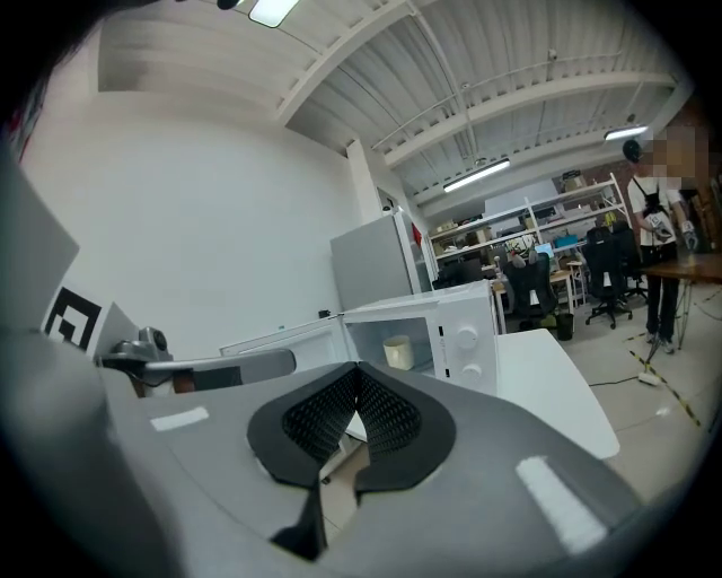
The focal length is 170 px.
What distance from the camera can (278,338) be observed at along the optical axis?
0.39m

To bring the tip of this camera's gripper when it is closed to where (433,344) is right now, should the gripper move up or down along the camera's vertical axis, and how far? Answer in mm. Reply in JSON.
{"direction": "down", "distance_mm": 82}

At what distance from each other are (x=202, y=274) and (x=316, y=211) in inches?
36.91

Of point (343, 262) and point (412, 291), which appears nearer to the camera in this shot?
point (412, 291)

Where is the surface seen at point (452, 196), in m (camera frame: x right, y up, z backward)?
(2.032, 1.878, -3.201)

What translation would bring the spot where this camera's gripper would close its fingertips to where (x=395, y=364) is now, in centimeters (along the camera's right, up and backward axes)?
(11.1, -18.0, -35.2)

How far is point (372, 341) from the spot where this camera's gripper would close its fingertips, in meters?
0.55

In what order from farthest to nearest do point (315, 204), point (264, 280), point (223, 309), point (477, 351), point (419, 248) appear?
1. point (315, 204)
2. point (419, 248)
3. point (264, 280)
4. point (223, 309)
5. point (477, 351)

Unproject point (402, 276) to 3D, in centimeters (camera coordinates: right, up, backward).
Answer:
(23.7, 4.1, -92.6)

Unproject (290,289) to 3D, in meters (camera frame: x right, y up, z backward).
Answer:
(-0.426, -0.039, -1.008)

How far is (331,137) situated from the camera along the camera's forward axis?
5.392 feet

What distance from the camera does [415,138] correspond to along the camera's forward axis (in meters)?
1.78

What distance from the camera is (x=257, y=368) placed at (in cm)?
10.8

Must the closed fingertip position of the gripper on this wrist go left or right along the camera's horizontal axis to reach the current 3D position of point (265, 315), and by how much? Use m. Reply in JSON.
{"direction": "left", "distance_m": 0.511}

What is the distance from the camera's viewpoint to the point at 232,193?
0.83 meters

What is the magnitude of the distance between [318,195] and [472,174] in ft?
8.08

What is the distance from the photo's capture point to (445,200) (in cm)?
333.2

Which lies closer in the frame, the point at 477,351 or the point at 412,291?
the point at 477,351

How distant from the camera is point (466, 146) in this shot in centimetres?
194.6

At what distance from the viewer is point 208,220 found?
0.71 m

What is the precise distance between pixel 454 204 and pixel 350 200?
276.8 centimetres

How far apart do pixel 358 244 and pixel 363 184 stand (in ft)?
3.54

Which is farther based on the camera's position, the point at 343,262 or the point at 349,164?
the point at 349,164

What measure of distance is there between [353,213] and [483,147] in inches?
100.75

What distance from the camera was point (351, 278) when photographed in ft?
3.61

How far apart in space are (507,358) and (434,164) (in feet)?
10.27

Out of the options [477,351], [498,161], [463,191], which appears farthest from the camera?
[463,191]
